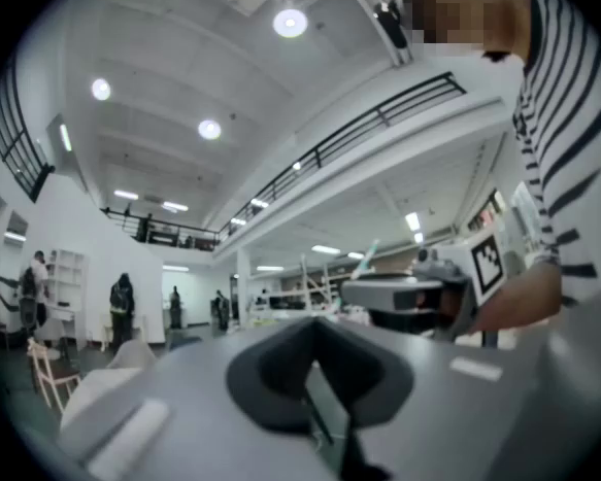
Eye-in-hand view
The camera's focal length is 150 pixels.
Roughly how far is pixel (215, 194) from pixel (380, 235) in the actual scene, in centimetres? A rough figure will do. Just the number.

697

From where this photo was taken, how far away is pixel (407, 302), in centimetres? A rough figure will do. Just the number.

13

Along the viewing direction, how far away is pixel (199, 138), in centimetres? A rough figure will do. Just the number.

419

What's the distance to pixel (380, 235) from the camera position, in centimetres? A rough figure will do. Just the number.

463

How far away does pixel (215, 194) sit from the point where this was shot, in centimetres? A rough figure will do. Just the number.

649

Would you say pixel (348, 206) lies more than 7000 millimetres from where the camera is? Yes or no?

No

